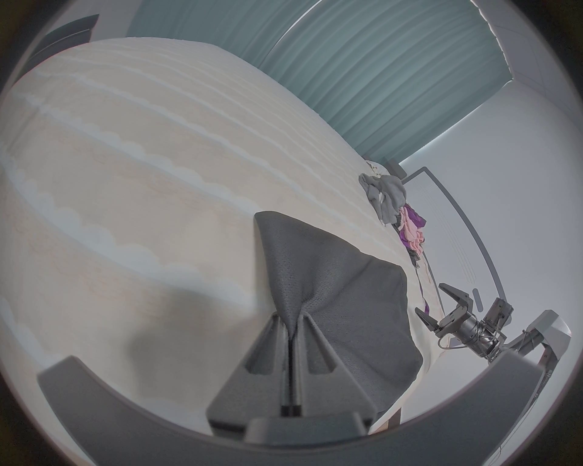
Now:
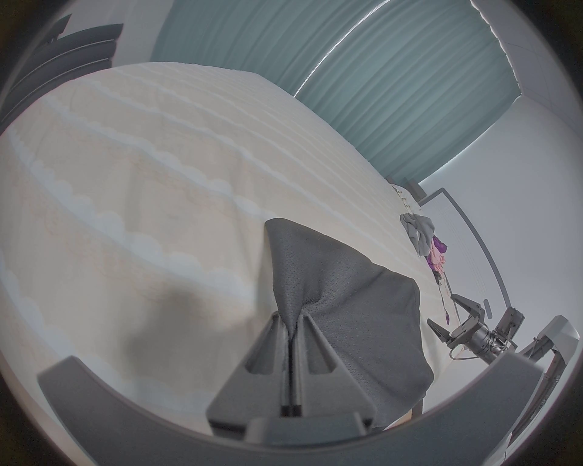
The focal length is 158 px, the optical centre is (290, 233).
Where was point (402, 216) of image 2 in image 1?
[361, 176]
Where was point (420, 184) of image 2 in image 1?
[400, 164]
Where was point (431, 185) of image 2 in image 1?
[412, 165]
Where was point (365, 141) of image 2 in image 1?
[337, 115]
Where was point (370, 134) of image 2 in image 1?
[343, 107]
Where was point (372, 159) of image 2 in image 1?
[346, 135]
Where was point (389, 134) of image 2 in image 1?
[364, 107]
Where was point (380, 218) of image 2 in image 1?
[299, 151]
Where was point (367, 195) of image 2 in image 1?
[288, 128]
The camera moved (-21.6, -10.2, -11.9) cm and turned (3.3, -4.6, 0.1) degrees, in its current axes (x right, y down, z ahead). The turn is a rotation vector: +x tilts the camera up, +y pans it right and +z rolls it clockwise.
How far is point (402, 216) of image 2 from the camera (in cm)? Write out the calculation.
In image 1: (361, 176)
Lens distortion: too large to triangulate
Estimated depth ≈ 65.9 cm
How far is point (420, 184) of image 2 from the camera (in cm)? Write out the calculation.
In image 1: (400, 164)
Lens distortion: too large to triangulate
Estimated depth ≈ 153.5 cm
